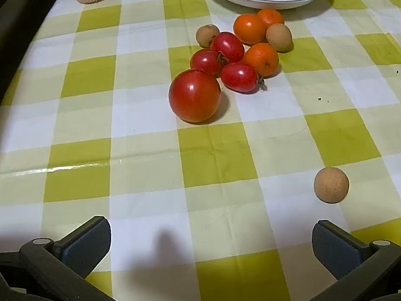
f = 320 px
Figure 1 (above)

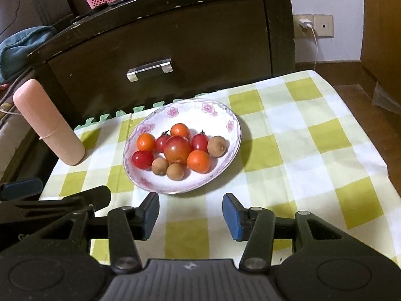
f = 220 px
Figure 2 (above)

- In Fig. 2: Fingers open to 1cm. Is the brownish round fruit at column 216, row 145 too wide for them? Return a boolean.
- True
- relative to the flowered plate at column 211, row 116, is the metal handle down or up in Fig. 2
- Up.
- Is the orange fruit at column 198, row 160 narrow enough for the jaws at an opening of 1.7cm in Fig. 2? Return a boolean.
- False
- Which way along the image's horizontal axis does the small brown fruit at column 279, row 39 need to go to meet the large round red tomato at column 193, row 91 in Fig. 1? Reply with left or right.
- Left.
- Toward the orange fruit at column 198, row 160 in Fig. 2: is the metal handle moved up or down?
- Down.
